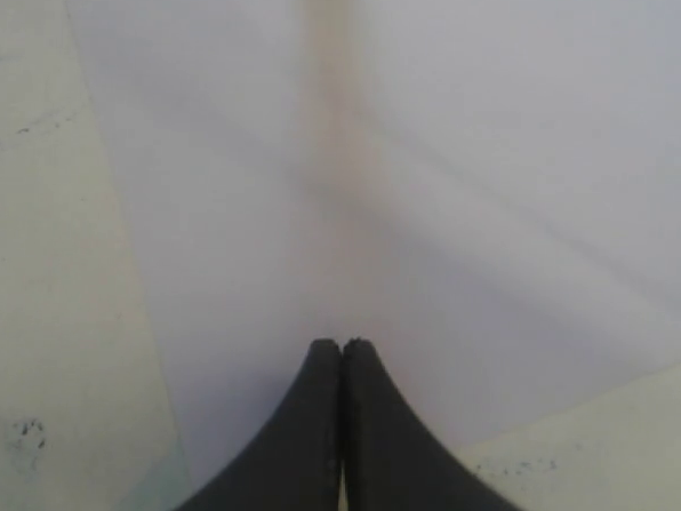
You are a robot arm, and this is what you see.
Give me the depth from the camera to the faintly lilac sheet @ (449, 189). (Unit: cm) It's 15 cm away.
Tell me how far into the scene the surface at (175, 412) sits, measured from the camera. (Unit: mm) Its depth is about 122 mm.
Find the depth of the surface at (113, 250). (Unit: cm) Roughly 13 cm.
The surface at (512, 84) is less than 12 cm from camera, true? No
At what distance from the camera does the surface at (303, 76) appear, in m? The surface at (303, 76) sits about 0.15 m away.
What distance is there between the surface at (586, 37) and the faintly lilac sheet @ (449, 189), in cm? Close to 7 cm.
